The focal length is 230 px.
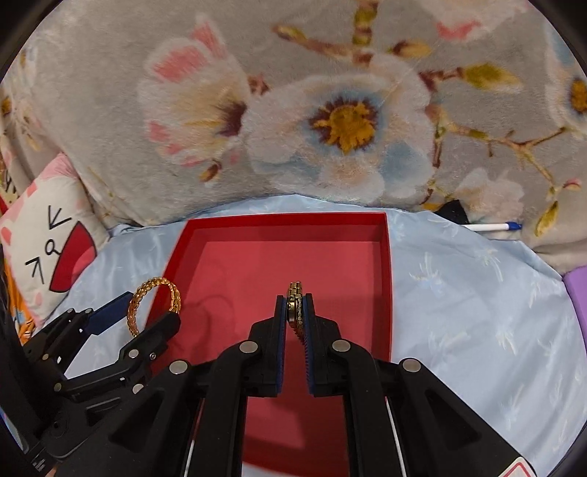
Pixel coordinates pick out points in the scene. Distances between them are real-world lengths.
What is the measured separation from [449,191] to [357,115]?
16.4 centimetres

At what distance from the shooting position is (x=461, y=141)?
174 millimetres

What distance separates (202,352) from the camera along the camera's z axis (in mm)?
218

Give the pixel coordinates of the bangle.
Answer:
(161, 281)

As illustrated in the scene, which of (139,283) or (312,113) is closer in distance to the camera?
(312,113)

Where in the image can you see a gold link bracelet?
(295, 294)

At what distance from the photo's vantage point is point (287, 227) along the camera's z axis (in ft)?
0.833

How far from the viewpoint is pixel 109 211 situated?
432 mm

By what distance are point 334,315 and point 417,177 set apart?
0.190 m

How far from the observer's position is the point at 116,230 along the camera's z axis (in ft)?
1.470

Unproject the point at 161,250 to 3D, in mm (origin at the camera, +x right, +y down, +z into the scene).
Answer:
(-234, 7, 349)

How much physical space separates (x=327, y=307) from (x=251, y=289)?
8.8 cm

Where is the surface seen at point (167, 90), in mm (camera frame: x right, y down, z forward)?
(-145, -177, 182)

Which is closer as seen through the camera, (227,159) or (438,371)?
(438,371)

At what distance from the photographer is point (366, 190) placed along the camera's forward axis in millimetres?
278

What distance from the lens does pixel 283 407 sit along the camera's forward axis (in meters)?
0.173

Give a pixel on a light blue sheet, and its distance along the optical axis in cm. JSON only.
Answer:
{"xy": [477, 294], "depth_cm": 17.9}

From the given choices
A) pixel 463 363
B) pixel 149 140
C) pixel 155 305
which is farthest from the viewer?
pixel 149 140

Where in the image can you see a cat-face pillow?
[48,239]

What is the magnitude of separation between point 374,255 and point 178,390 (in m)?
0.224

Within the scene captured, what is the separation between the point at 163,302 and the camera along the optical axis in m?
0.227

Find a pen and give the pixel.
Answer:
[492,226]
